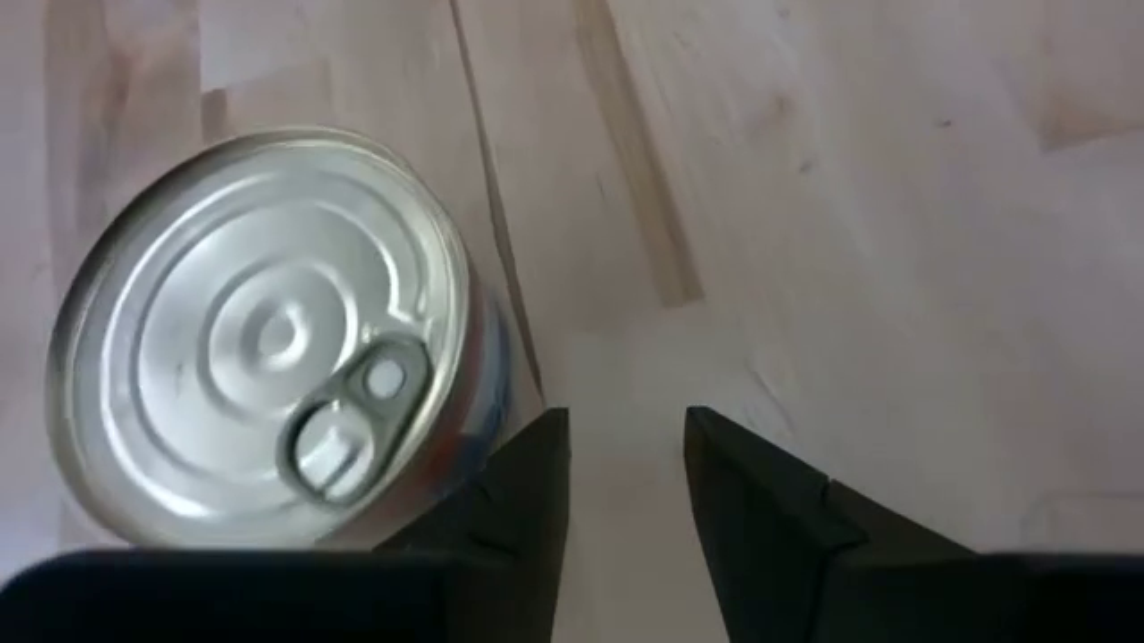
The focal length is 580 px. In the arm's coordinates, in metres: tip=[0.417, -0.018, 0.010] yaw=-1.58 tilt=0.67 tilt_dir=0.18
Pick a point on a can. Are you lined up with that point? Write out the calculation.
Can: pixel (279, 359)
Spot straight below the gripper: (638, 442)
Offset right in the picture ≈ -0.062 m
Offset up in the picture ≈ 0.010 m
Picture right, in the arm's axes = (cos(yaw), sin(yaw)) = (cos(-1.58), sin(-1.58)) = (-0.009, -1.000)
Picture up, in the arm's axes = (-sin(yaw), cos(yaw)) = (1.000, -0.009)
Move = offset right × picture right + offset up × picture up = -0.062 × (-0.009, -1.000) + 0.010 × (1.000, -0.009) = (0.011, 0.062) m
Target = tip + move = (0.417, -0.018) + (0.011, 0.062) = (0.428, 0.044) m
Length of the move = √(0.011² + 0.062²) = 0.063 m
Lined up (within 0.02 m)? 0.063 ≥ 0.02, so no
